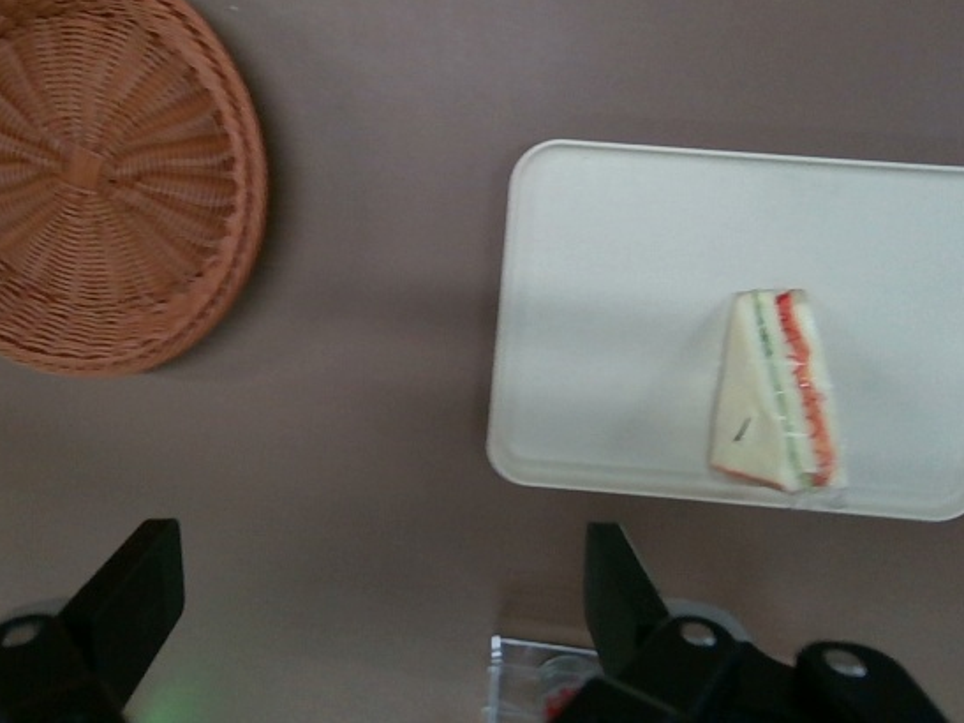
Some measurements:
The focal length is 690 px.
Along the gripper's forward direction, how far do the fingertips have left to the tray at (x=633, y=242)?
About 344 millimetres
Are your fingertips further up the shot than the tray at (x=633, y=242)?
No
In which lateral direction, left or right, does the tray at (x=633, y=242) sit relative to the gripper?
Right
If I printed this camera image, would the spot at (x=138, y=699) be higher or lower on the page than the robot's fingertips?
Lower
